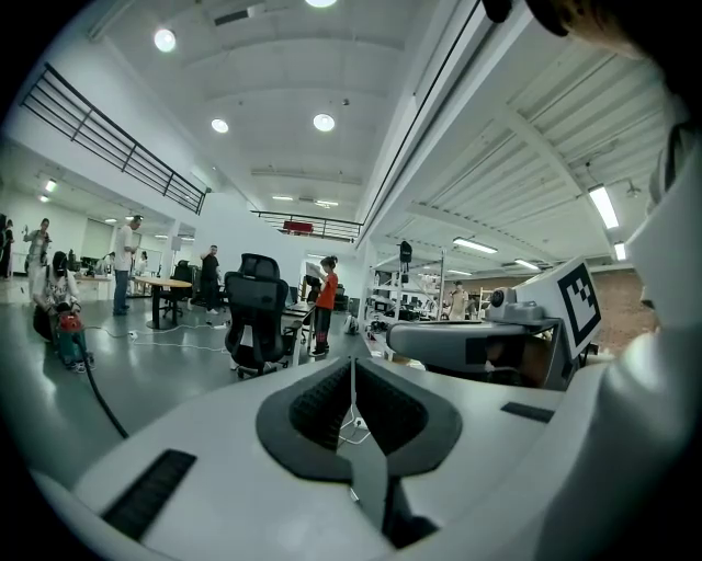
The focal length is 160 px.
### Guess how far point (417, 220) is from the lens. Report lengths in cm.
Roughly 331.1 cm.

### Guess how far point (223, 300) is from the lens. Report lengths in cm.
Roughly 406.7 cm.

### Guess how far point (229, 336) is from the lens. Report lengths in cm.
Roughly 111.0 cm.

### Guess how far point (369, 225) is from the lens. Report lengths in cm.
Roughly 405.3 cm.

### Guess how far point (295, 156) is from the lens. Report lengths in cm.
Roughly 569.1 cm.

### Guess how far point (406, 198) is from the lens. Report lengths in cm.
Roughly 211.7 cm.

